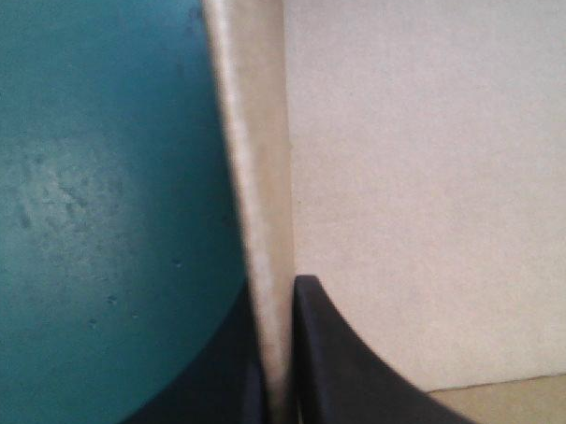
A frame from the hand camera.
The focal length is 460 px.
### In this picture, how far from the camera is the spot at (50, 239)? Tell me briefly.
From the lens, the spot at (50, 239) is about 18.3 cm away.

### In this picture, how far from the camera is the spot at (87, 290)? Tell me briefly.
From the lens, the spot at (87, 290) is about 18.9 cm away.

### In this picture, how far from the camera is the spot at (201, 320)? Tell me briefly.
From the lens, the spot at (201, 320) is about 19.4 cm away.

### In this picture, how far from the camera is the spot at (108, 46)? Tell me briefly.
From the lens, the spot at (108, 46) is about 16.5 cm away.

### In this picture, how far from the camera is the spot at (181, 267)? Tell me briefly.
From the lens, the spot at (181, 267) is about 18.9 cm away.

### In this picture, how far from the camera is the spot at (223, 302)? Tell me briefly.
From the lens, the spot at (223, 302) is about 19.2 cm away.

